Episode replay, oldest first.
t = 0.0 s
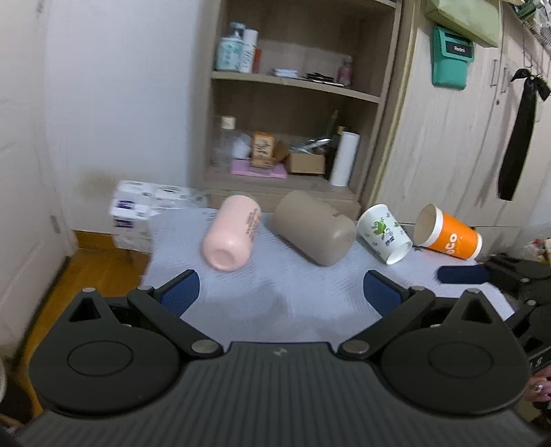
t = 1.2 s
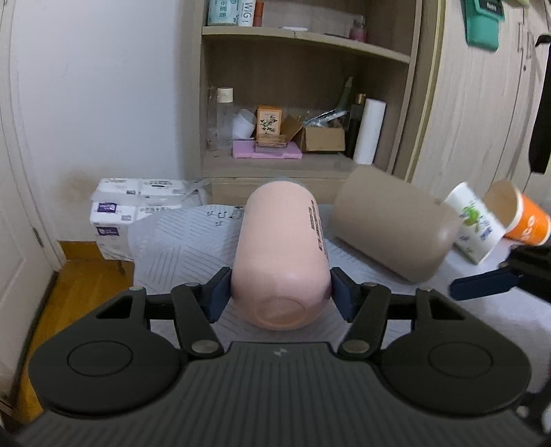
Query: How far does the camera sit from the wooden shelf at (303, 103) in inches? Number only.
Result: 29.8
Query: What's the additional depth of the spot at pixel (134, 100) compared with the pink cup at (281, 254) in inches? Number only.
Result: 23.2
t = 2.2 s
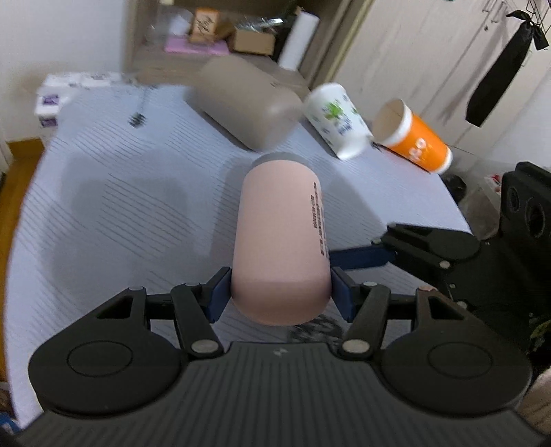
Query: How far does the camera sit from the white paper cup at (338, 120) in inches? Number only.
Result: 11.3
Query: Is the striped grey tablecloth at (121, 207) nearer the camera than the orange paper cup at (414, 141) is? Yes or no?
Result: Yes
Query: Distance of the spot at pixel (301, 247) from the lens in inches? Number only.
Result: 5.4
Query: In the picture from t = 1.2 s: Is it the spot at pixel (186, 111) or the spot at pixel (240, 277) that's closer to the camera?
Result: spot at pixel (240, 277)
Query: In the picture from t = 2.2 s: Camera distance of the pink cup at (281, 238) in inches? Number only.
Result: 5.5
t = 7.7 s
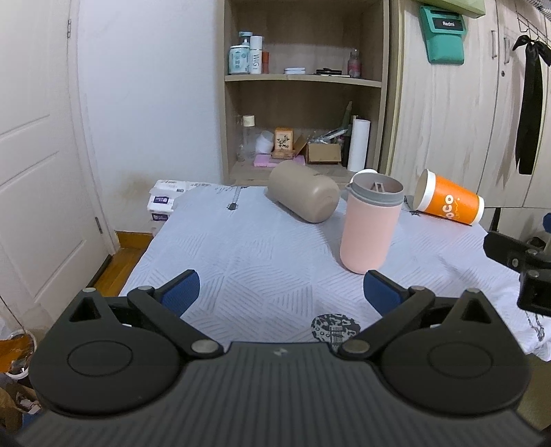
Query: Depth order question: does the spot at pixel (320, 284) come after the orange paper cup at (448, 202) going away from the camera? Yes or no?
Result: No
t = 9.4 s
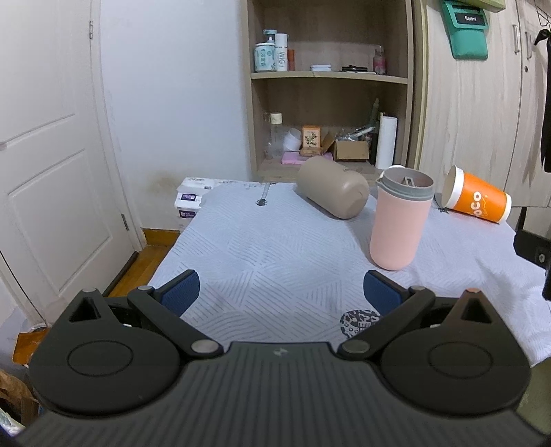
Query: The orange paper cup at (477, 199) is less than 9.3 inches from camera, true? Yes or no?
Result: No
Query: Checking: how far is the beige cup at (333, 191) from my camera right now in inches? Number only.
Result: 14.5
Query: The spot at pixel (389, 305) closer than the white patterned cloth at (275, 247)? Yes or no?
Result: Yes
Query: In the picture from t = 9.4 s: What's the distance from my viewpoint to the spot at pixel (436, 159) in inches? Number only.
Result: 25.4
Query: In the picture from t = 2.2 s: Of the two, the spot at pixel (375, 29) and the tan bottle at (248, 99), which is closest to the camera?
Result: tan bottle at (248, 99)
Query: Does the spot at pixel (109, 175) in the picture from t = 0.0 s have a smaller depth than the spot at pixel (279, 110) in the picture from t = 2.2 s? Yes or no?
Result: No
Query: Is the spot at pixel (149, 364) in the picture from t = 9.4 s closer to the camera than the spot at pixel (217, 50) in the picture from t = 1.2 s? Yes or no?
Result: Yes
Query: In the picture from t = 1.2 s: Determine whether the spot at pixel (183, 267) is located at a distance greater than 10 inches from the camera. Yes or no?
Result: No
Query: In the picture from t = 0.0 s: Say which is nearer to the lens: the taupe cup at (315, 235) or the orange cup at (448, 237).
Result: taupe cup
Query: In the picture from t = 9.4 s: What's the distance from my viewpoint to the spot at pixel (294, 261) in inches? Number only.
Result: 12.3
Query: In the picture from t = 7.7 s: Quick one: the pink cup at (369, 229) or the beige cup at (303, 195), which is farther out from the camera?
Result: beige cup
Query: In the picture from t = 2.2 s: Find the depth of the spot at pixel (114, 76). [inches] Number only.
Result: 24.0
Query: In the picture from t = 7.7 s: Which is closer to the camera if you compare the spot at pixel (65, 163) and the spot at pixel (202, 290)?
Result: spot at pixel (202, 290)
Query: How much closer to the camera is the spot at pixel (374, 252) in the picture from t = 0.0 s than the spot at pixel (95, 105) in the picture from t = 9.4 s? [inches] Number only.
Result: 22.4
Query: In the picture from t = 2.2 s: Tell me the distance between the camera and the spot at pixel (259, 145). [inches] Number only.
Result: 10.0
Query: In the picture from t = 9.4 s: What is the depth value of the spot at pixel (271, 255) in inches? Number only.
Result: 12.6
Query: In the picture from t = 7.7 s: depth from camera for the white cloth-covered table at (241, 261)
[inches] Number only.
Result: 12.5
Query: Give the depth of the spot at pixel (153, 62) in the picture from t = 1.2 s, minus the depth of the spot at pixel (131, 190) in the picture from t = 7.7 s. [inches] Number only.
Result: -22.4
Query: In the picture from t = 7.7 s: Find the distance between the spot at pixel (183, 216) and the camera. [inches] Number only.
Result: 16.3
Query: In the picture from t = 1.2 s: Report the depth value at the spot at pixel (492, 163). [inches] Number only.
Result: 23.0
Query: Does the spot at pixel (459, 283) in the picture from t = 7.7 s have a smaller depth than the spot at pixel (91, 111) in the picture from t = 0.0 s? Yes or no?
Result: Yes
